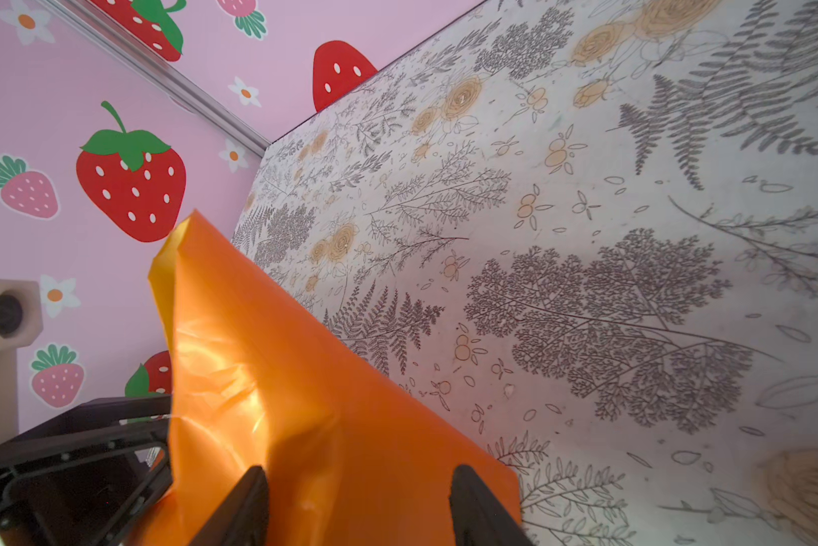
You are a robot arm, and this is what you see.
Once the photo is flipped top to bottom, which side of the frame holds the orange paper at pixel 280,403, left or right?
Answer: Left.
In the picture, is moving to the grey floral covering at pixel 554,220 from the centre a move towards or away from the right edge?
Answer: Towards.
